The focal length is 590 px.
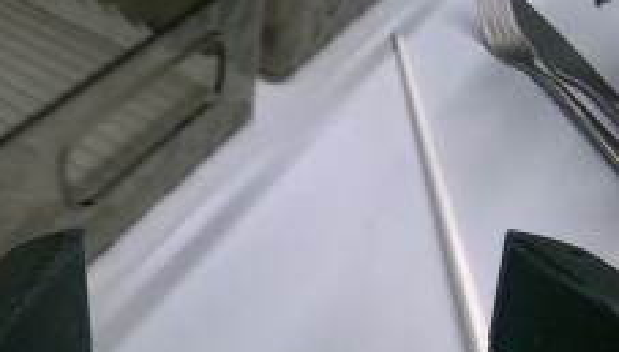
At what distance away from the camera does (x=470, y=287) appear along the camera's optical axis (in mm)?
231

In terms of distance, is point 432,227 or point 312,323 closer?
point 312,323

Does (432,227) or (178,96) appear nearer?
(432,227)

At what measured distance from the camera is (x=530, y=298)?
0.300ft

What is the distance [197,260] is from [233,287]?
1.8 cm

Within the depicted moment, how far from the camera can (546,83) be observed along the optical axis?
1.081ft

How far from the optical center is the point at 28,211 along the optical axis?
167 millimetres

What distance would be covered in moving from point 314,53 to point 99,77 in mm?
169

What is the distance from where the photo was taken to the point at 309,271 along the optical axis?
0.740ft

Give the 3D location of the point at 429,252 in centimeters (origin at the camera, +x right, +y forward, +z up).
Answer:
(4.7, 24.2, -3.1)

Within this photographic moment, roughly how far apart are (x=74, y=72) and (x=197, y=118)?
0.097 m

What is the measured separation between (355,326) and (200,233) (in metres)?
0.070

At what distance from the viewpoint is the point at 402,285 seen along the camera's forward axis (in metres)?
0.228

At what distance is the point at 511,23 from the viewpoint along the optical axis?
360mm

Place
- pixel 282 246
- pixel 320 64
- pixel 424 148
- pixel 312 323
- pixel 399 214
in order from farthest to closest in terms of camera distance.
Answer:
pixel 320 64 → pixel 424 148 → pixel 399 214 → pixel 282 246 → pixel 312 323

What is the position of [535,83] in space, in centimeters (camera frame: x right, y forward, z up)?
(11.8, 33.4, 4.8)

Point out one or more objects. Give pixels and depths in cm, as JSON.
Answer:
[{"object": "fork", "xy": [505, 31], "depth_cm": 35.6}]

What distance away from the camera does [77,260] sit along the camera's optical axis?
0.091 metres
